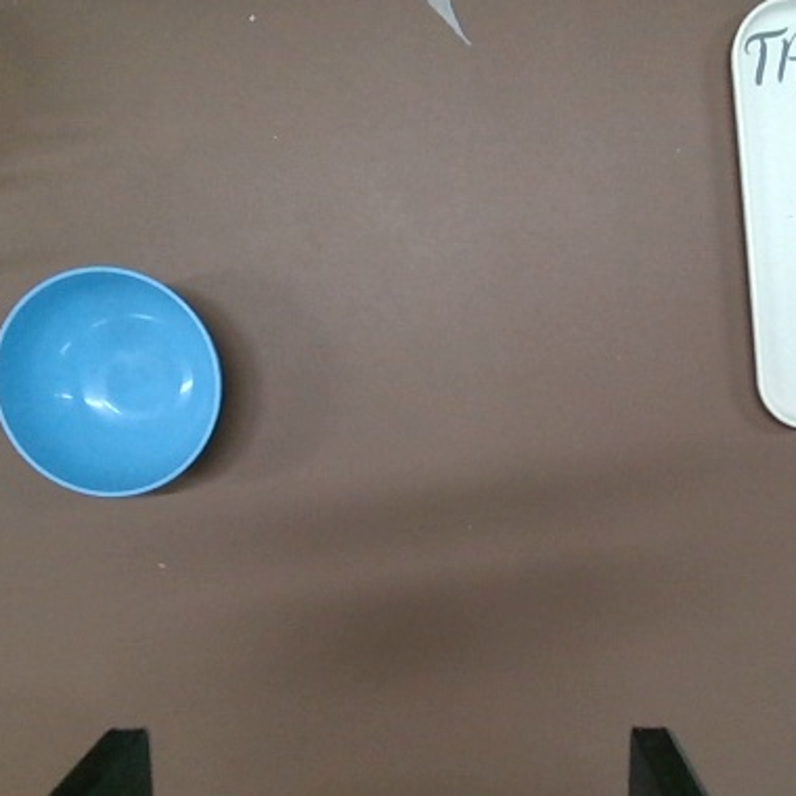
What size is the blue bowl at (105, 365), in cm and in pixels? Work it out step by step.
Physical span ≈ 13.3 cm
Edges: (23, 299), (187, 463)
Span in the image = √((187 - 23)² + (463 - 299)²) = 232 px
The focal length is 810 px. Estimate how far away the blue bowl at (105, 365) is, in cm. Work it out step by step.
Depth = focal length × physical span / span in the image = 810 × 13.3 / 232 = 46.4 cm
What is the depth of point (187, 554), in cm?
53.7
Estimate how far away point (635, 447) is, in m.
0.528
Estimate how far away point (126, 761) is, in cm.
13.8
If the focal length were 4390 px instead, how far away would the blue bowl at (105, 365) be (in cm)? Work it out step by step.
Depth = focal length × physical span / span in the image = 4390 × 13.3 / 232 = 251.7 cm
